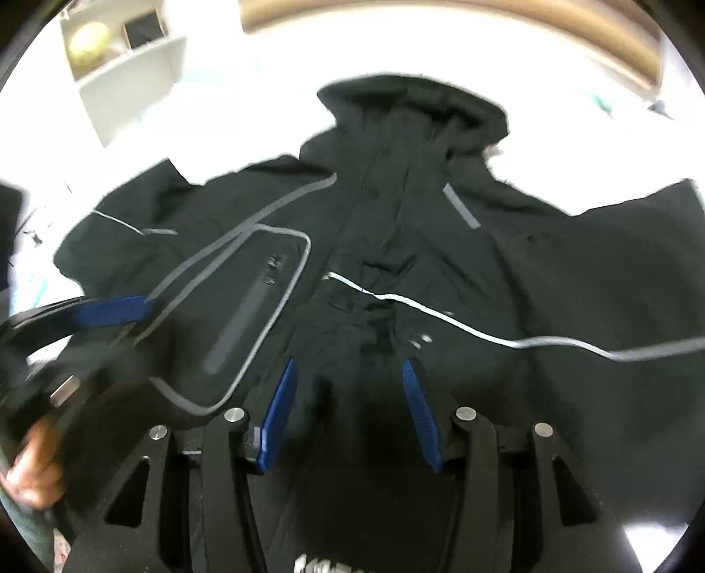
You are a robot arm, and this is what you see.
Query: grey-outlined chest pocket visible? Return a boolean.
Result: True
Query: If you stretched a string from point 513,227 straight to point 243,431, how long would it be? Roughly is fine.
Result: My estimate is 294 millimeters.
